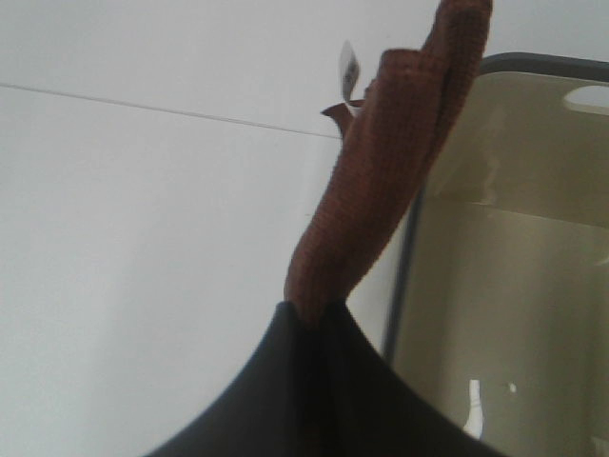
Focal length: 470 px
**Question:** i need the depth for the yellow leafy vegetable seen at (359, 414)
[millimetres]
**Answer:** no yellow leafy vegetable in view

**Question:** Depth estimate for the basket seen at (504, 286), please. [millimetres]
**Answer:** 425

